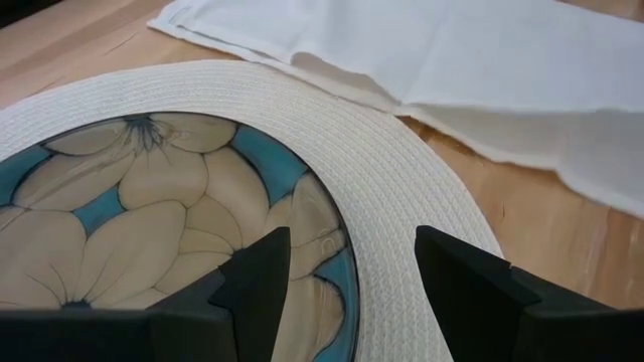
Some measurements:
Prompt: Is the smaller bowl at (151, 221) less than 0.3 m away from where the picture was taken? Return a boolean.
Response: true

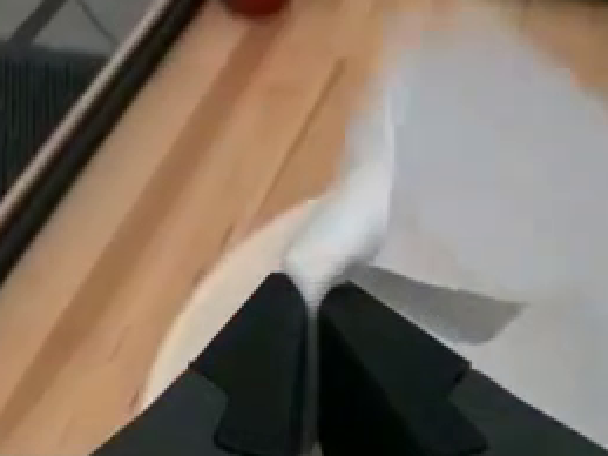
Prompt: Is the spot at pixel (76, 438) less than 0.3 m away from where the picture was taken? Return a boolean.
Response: false

